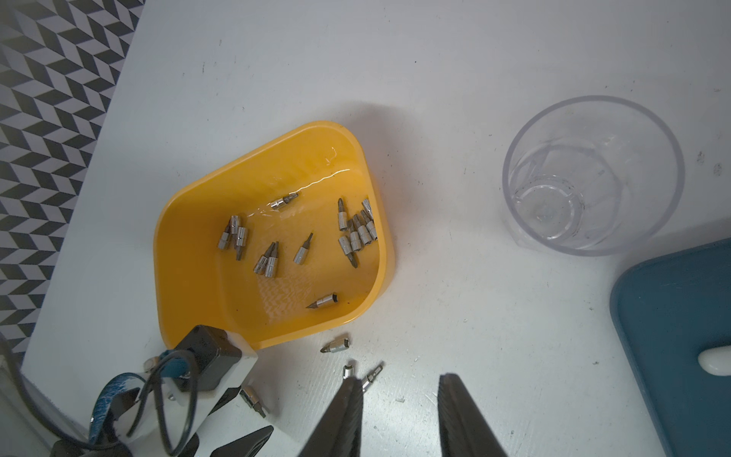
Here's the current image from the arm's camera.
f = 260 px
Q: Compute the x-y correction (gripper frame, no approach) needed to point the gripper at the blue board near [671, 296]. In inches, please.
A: Right by 8.4 in, down by 1.3 in.
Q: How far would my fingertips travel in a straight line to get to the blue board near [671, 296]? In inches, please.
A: 9.2 in.
